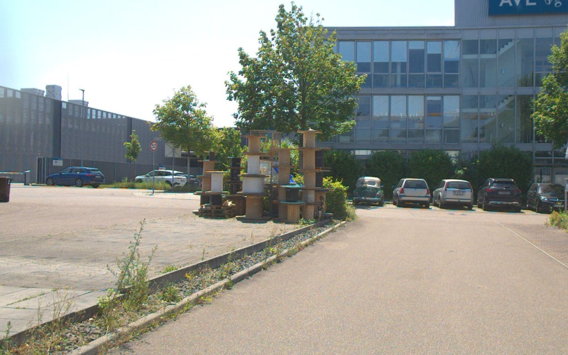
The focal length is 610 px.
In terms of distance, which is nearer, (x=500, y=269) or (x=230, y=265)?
(x=230, y=265)

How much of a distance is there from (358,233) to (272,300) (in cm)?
992

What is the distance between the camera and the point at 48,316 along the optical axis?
5.33 metres

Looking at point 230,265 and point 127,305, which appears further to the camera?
point 230,265

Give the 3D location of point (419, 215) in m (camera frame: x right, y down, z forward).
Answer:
(5.81, 1.54, 25.85)

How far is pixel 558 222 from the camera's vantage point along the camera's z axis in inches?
837

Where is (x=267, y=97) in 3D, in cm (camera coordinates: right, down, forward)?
(-85, -404, 3203)

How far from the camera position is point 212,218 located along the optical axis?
20087mm

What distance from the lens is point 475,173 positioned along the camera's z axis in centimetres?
3661

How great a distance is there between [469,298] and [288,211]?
482 inches

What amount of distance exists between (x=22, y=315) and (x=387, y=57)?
38.2 m

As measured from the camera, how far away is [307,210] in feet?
64.9

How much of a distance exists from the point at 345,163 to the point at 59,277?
30.5 m

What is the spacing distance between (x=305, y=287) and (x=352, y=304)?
1.42 m

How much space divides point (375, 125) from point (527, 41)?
1188 cm

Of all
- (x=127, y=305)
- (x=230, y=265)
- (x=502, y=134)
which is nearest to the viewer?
(x=127, y=305)

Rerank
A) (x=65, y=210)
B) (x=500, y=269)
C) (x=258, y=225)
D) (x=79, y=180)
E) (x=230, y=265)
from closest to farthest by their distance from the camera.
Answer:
1. (x=230, y=265)
2. (x=500, y=269)
3. (x=258, y=225)
4. (x=65, y=210)
5. (x=79, y=180)

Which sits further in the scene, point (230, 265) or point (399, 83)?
point (399, 83)

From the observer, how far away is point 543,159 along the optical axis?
44096 mm

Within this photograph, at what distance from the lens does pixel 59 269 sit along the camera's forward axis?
29.4ft

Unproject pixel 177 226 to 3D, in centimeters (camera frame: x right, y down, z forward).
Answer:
(-294, 128, 1690)

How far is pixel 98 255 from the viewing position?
34.4ft

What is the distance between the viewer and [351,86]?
32332 millimetres
